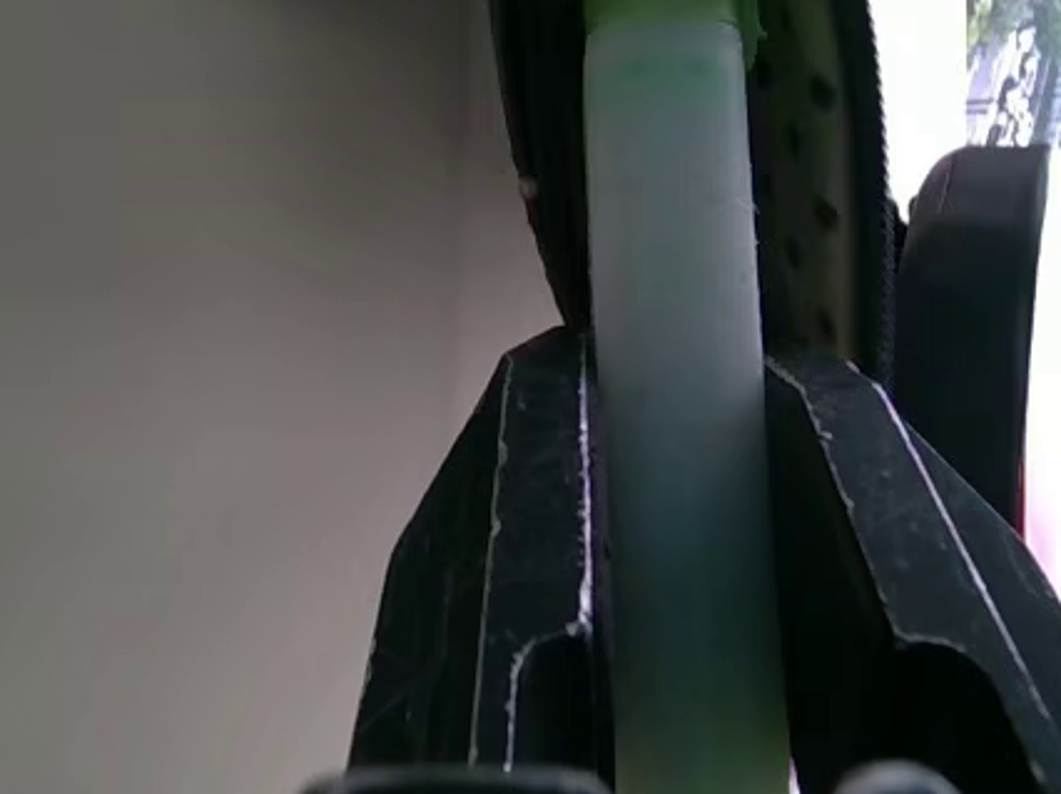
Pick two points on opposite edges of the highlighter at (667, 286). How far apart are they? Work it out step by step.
True span ≈ 1.4 cm
Edges: (592, 290), (757, 283)
Span in the image = √((757 − 592)² + (290 − 283)²) = 165 px
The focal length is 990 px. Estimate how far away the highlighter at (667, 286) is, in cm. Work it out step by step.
Depth = focal length × true span ÷ span in the image = 990 × 1.4 ÷ 165 = 8.4 cm
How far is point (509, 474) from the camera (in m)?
0.068
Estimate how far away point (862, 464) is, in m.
0.068
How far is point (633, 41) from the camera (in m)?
0.090
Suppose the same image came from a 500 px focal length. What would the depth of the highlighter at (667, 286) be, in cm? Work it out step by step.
Depth = focal length × true span ÷ span in the image = 500 × 1.4 ÷ 165 = 4.2 cm
